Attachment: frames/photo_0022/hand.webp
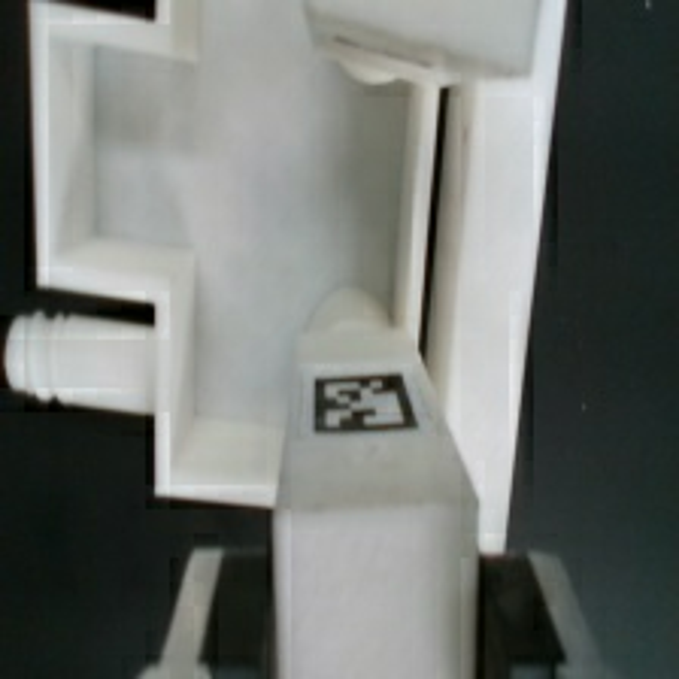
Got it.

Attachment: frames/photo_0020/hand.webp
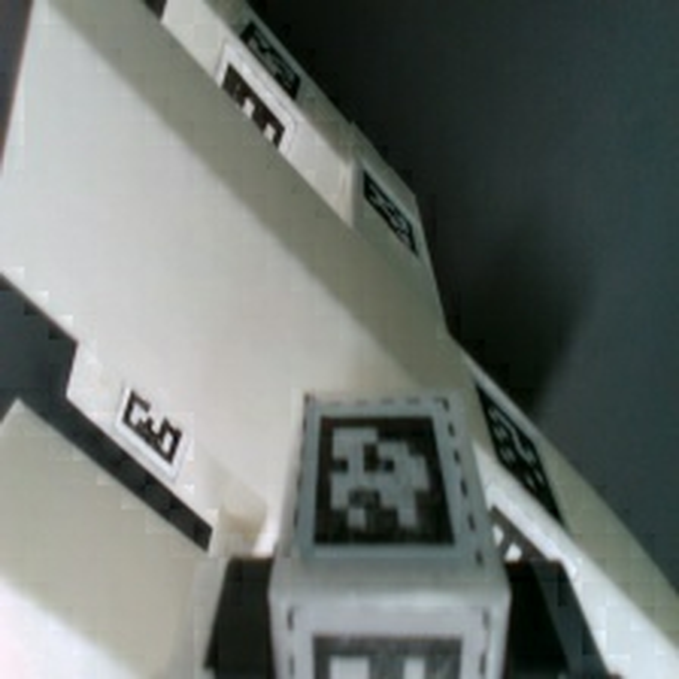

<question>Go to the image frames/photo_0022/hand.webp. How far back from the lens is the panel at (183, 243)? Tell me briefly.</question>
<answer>The panel at (183, 243) is at a depth of 15.2 centimetres.</answer>
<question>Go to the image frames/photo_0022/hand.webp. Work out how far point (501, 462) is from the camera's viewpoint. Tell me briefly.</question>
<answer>Point (501, 462) is at a depth of 13.6 centimetres.</answer>
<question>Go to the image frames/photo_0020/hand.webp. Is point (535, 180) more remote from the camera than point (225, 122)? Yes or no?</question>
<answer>Yes</answer>
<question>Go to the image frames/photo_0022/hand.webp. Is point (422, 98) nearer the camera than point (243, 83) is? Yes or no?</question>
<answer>Yes</answer>
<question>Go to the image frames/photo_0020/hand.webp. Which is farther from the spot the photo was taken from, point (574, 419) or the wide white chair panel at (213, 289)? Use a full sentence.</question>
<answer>Comparing the wide white chair panel at (213, 289) and point (574, 419), the more distant object is point (574, 419).</answer>
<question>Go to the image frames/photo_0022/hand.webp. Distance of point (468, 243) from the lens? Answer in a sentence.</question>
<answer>The distance from the camera to point (468, 243) comes out to 12.8 centimetres.</answer>
